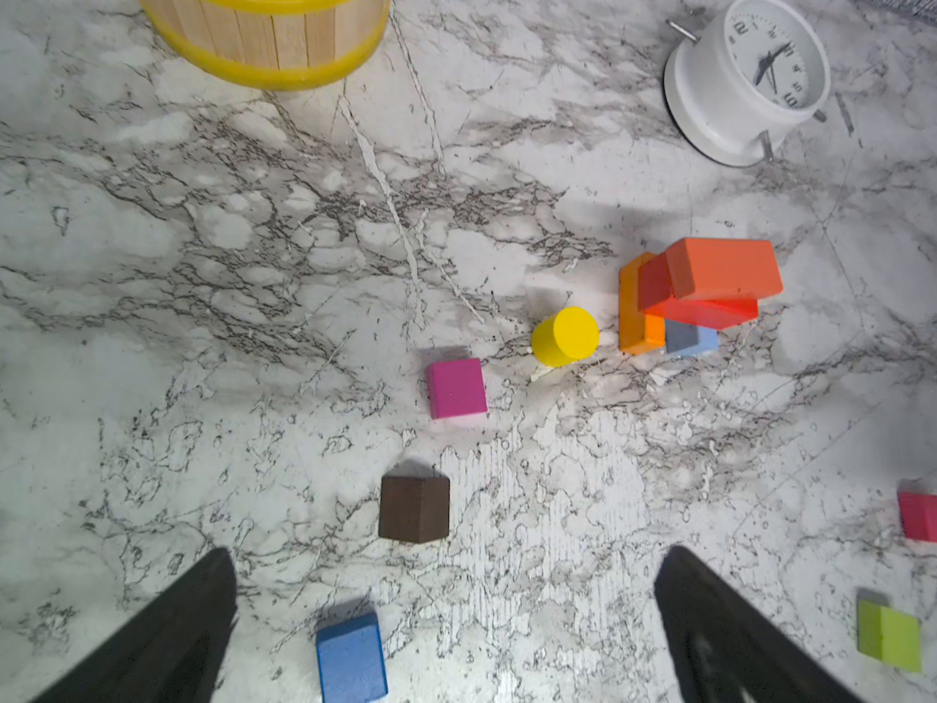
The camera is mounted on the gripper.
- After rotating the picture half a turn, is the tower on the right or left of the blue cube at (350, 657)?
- Left.
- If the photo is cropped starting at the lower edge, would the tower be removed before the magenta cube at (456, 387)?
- No.
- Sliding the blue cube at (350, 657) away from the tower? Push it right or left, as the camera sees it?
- Left.
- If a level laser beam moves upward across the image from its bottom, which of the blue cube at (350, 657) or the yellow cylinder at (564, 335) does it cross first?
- The blue cube.
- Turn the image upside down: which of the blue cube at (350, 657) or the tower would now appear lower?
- The tower.
